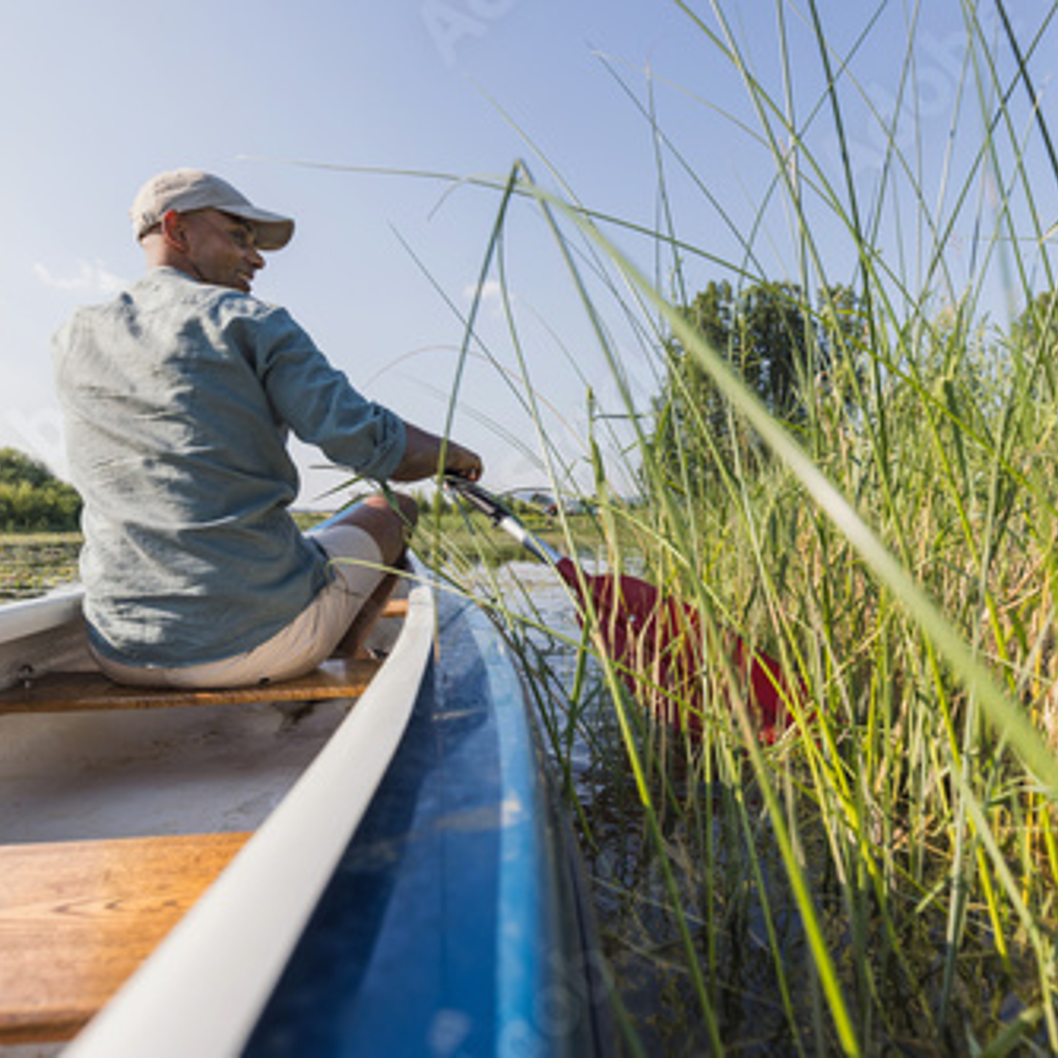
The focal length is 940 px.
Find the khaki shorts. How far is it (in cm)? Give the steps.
Position in the image: (296, 635)
Endpoints: (118, 682), (381, 568)
Apparent size = √((381 − 118)² + (682 − 568)²) = 287 px
Real size ≈ 49.4 cm
Depth = focal length × real size / apparent size = 940 × 49.4 / 287 = 161.8 cm
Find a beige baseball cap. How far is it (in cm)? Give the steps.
Position in the image: (207, 197)
Endpoints: (140, 191), (296, 226)
Apparent size = √((296 − 140)² + (226 − 191)²) = 160 px
Real size ≈ 27.5 cm
Depth = focal length × real size / apparent size = 940 × 27.5 / 160 = 161.6 cm
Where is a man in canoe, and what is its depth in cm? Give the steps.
Position in the image: (220, 460)
Endpoints: (169, 175), (258, 676)
Apparent size = √((258 − 169)² + (676 − 175)²) = 509 px
Real size ≈ 80.2 cm
Depth = focal length × real size / apparent size = 940 × 80.2 / 509 = 148.1 cm
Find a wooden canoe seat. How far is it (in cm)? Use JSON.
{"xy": [166, 698], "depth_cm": 141.1}
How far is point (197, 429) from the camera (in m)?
1.433
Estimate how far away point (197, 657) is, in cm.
147.7
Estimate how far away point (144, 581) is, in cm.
147.2
